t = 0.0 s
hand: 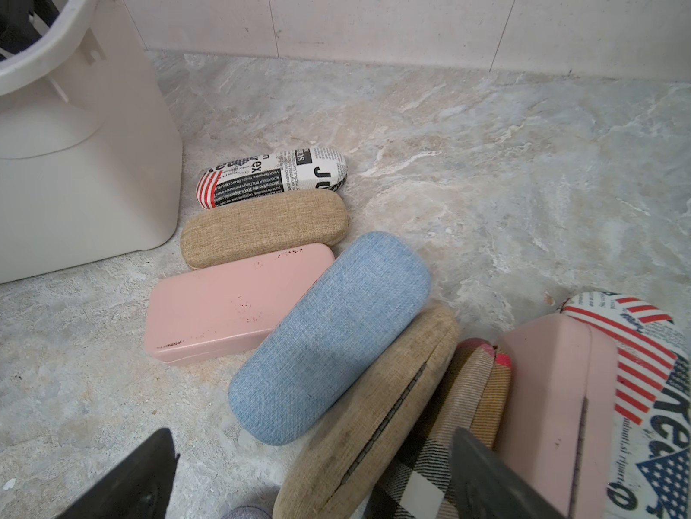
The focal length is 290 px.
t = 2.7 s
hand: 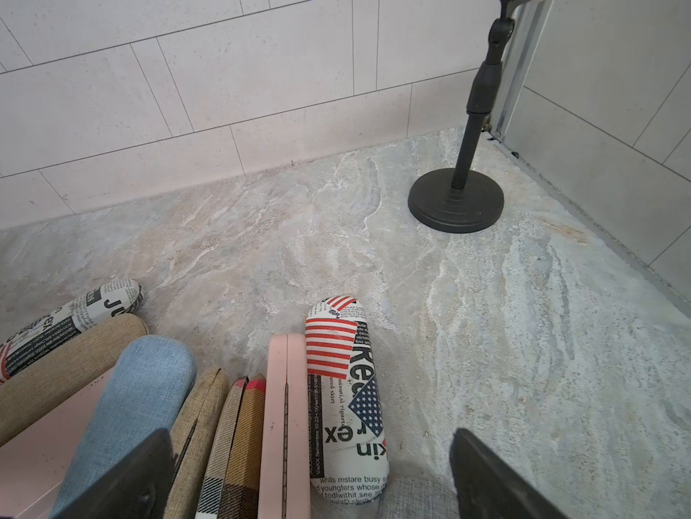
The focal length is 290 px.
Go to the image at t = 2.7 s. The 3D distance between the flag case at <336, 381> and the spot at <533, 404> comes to 16 centimetres.
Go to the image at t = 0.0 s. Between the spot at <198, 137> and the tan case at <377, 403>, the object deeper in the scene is the spot at <198, 137>.
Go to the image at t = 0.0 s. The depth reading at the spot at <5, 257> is 24 centimetres.
